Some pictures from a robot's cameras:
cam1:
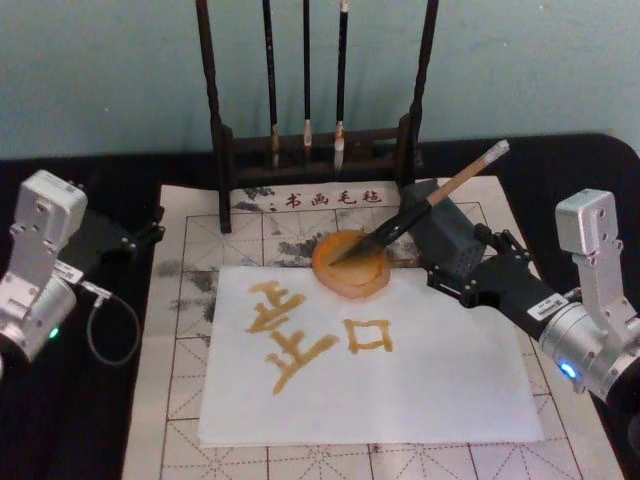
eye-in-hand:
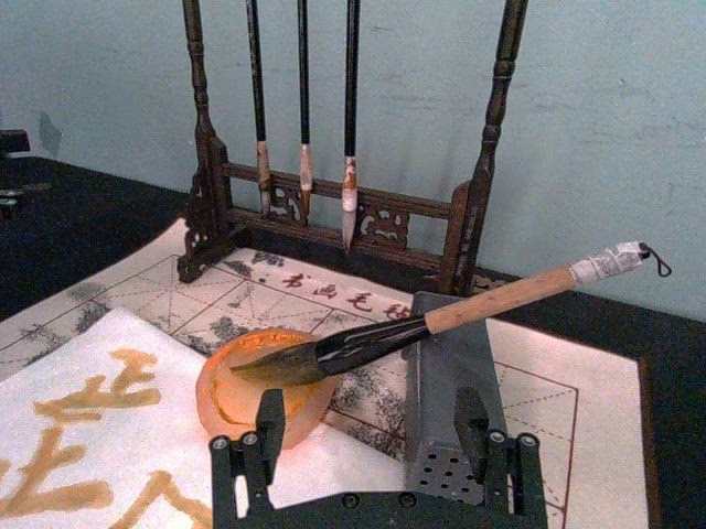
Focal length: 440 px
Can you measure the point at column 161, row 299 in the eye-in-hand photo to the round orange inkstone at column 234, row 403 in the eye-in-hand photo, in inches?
6.7 inches
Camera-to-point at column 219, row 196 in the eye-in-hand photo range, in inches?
16.4 inches
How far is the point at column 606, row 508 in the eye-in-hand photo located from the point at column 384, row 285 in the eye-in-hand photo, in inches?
9.5 inches
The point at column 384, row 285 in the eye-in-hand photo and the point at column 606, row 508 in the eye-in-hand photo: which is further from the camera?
The point at column 384, row 285 in the eye-in-hand photo
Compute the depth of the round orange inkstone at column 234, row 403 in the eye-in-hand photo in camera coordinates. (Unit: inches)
11.0 inches
